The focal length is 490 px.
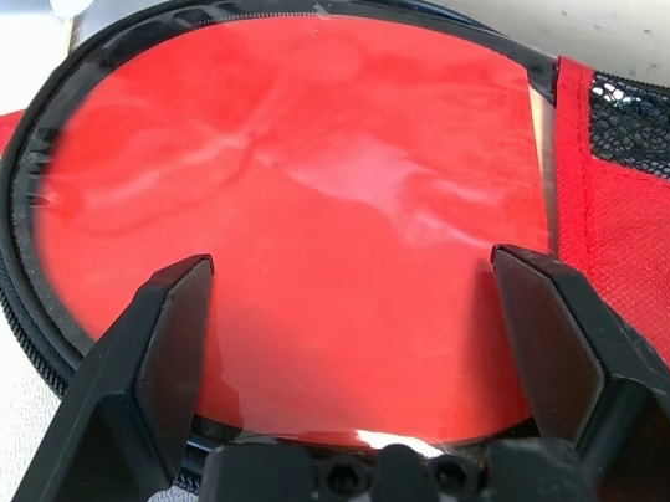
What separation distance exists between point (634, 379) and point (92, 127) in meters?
0.15

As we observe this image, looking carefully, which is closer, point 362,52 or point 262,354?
point 262,354

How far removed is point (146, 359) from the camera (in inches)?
3.06

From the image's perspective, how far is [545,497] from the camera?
56 mm

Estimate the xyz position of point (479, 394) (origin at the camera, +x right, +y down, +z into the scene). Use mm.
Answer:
(33, 33, 113)

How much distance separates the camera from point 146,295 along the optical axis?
9.2 centimetres

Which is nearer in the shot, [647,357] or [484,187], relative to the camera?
[647,357]

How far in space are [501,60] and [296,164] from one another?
8.4cm

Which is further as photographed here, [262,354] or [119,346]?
[262,354]

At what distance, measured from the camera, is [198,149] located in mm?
146

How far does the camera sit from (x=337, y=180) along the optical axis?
0.470 feet

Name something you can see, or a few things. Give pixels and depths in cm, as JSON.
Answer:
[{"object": "unpinched case", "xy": [573, 174], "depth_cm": 14.6}]

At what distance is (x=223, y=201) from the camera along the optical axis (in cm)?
13.7

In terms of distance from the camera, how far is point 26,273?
119 mm

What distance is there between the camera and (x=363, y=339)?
0.12 metres

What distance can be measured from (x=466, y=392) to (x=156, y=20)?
15.7 centimetres

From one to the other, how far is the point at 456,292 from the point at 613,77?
0.330 ft

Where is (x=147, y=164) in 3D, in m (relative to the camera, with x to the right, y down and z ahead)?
(-0.055, -0.025, 0.141)
